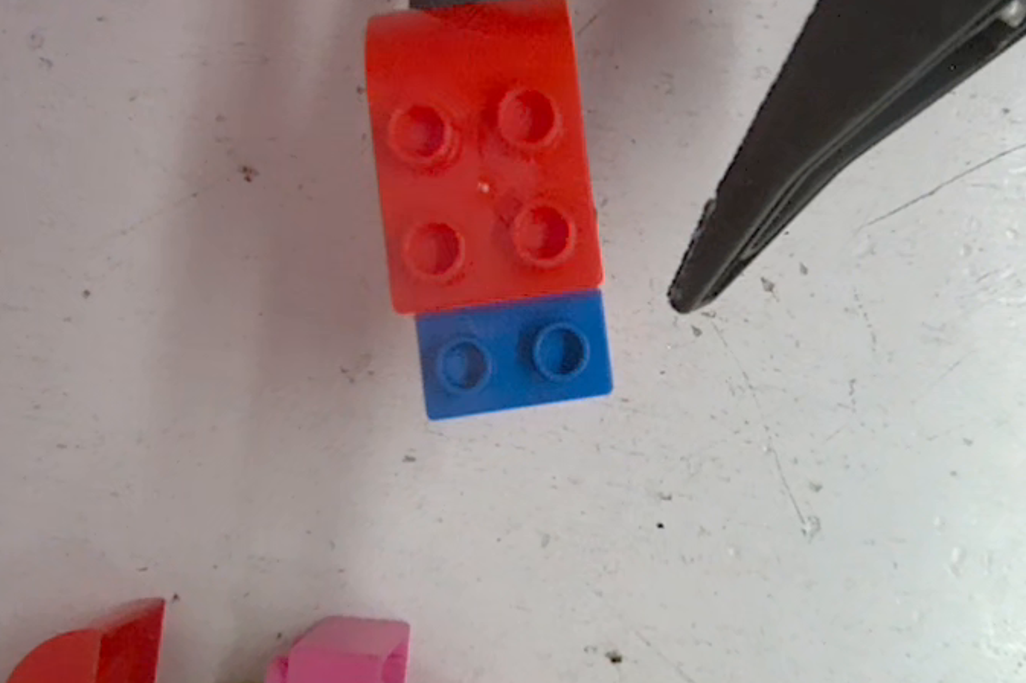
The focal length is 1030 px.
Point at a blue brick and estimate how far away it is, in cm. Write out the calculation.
Pixel: (506, 355)
Endpoints: (421, 368), (607, 342)
Size in the image = √((607 − 421)² + (368 − 342)²) = 188 px
Real size ≈ 3.1 cm
Depth = focal length × real size / size in the image = 1030 × 3.1 / 188 = 17.0 cm
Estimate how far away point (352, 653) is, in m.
0.21
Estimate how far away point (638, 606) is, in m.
0.24
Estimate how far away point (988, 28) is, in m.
0.15
